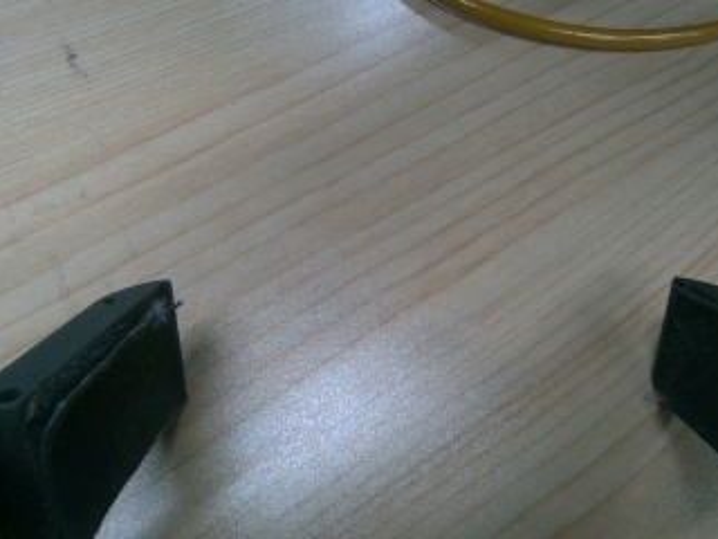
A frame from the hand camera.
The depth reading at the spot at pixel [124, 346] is 2.8 inches.
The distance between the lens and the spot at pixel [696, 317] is 3.2 inches.
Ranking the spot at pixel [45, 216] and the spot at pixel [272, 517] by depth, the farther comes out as the spot at pixel [45, 216].
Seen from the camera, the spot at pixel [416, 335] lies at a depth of 4.6 inches.
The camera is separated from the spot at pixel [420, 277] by 4.9 inches.
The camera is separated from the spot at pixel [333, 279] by 4.9 inches.
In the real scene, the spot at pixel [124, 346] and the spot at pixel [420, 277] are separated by 2.9 inches, point to point.
